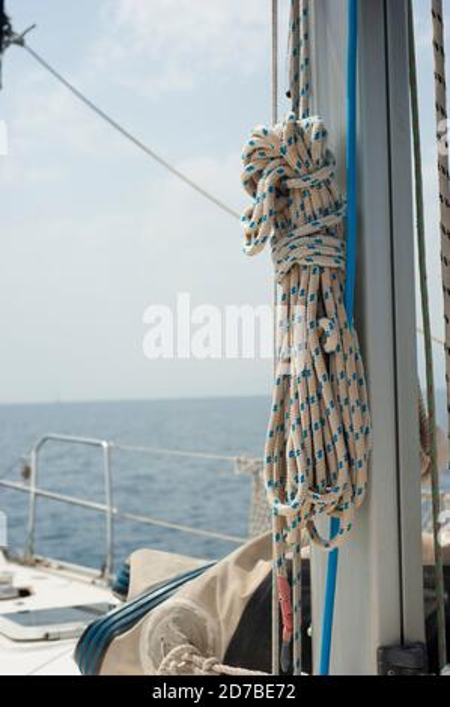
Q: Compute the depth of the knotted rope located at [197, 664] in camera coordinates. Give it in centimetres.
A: 232 cm
